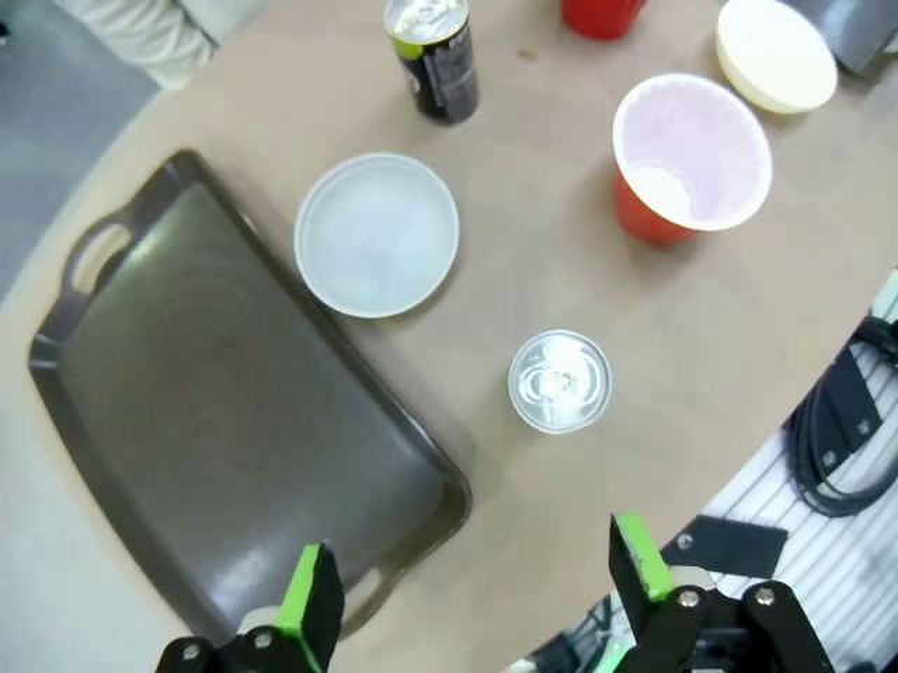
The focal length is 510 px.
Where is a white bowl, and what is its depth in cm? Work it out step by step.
Pixel: (376, 233)
Edges: (293, 235), (459, 235)
Span in pixels = 459 - 293 = 166 px
Physical span: about 11.6 cm
Distance from the camera = focal length * physical span / span in pixels = 510 * 11.6 / 166 = 35.6 cm
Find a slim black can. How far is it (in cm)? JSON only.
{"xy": [437, 53], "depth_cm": 28.6}
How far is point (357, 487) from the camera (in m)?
0.355
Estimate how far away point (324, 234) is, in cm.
34.8
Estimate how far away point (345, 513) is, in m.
0.354
